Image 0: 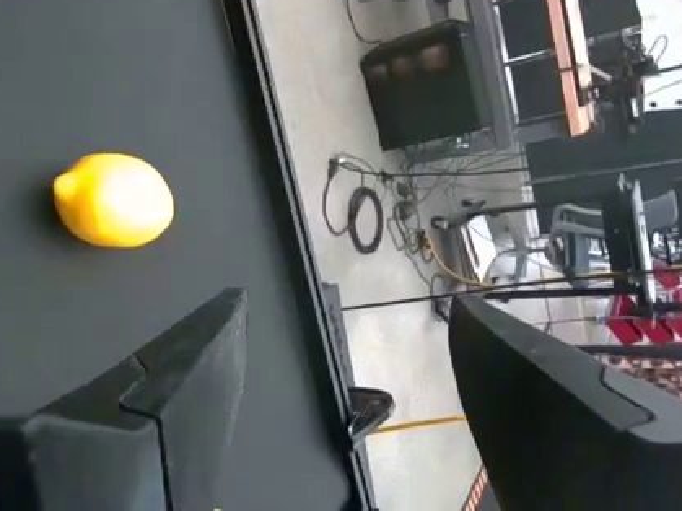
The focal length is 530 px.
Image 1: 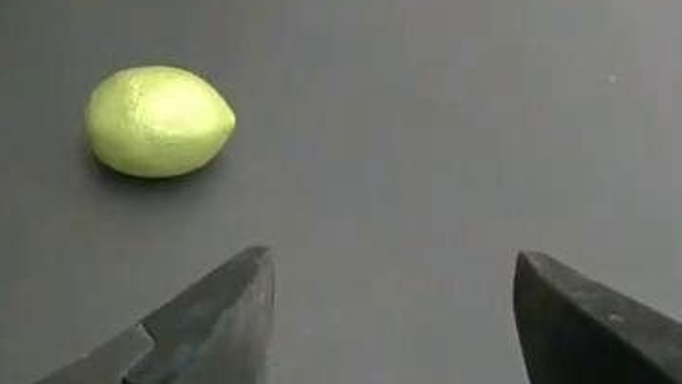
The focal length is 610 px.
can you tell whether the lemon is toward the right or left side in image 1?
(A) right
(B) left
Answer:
B
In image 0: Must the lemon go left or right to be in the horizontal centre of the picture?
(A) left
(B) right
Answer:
B
